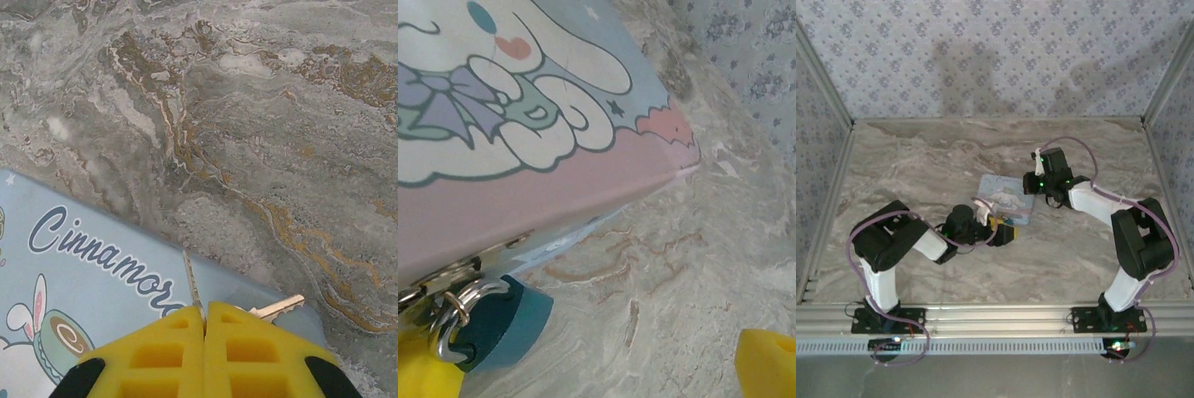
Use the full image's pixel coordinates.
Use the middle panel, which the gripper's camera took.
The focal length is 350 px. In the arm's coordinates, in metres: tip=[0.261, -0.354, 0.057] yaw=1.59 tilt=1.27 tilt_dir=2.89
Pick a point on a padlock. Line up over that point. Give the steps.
Padlock: at (502, 322)
Spot straight below the gripper: (512, 380)
Offset right in the image ~ -0.023 m
Offset up in the image ~ 0.002 m
Image right, in the arm's axes = (cos(yaw), sin(yaw)) = (cos(1.59), sin(1.59)) = (-0.019, 1.000)
Image up, in the arm's axes = (-sin(yaw), cos(yaw)) = (-1.000, -0.019)
Move = offset right * image right + offset up * image up = -0.023 * (-0.019, 1.000) + 0.002 * (-1.000, -0.019) = (-0.002, -0.023) m
Goal = tip + move = (0.261, -0.354) + (-0.002, -0.023) = (0.259, -0.377) m
Distance to move = sqrt((-0.002)**2 + (-0.023)**2) = 0.023 m
Lined up already (within 0.02 m)? 0.023 >= 0.02, so no
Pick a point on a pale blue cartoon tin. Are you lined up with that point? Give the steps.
Pale blue cartoon tin: at (482, 135)
Spot straight below the gripper: (512, 380)
Offset right in the image ~ -0.051 m
Offset up in the image ~ 0.016 m
Image right, in the arm's axes = (cos(yaw), sin(yaw)) = (cos(1.59), sin(1.59)) = (-0.019, 1.000)
Image up, in the arm's axes = (-sin(yaw), cos(yaw)) = (-1.000, -0.019)
Move = offset right * image right + offset up * image up = -0.051 * (-0.019, 1.000) + 0.016 * (-1.000, -0.019) = (-0.015, -0.051) m
Goal = tip + move = (0.261, -0.354) + (-0.015, -0.051) = (0.246, -0.405) m
Distance to move = sqrt((-0.015)**2 + (-0.051)**2) = 0.053 m
Lined up (within 0.02 m)? 0.053 >= 0.02, so no
